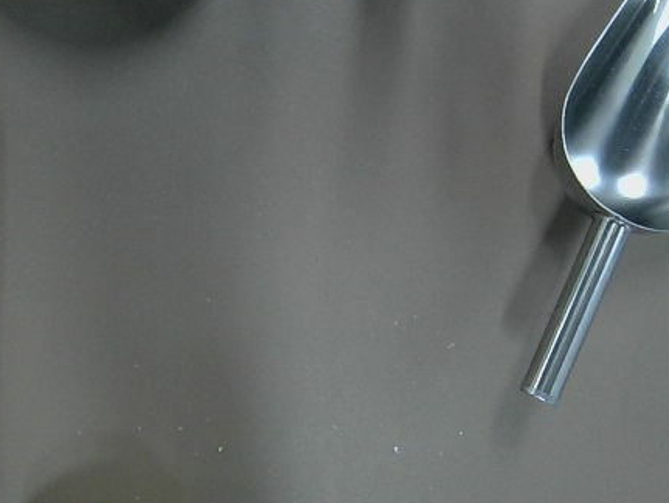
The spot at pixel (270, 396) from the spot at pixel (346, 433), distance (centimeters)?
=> ~4.7 centimeters.
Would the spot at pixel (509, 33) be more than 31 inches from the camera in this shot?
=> No.
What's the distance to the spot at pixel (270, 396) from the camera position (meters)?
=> ~0.392 meters.
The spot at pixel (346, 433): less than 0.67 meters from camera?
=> Yes.
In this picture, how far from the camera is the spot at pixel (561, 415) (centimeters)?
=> ~39.8 centimeters.
